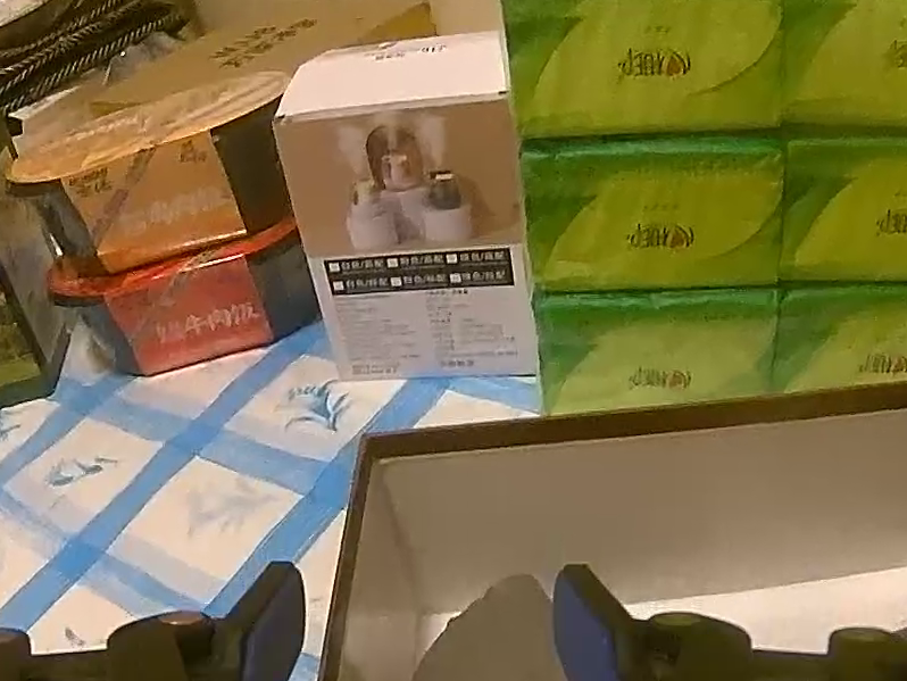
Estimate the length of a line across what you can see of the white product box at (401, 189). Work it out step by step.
Physical size ≈ 20.4 cm
Edge pixels: (388, 43), (418, 375)
Apparent size = √((418 - 388)² + (375 - 43)²) = 333 px
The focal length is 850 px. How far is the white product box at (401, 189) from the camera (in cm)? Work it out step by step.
Depth = focal length · physical size / apparent size = 850 · 20.4 / 333 = 52.1 cm
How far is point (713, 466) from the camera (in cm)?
31.4
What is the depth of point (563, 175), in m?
0.401
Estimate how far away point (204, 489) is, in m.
0.485
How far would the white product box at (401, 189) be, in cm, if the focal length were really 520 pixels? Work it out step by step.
Depth = focal length · physical size / apparent size = 520 · 20.4 / 333 = 31.9 cm
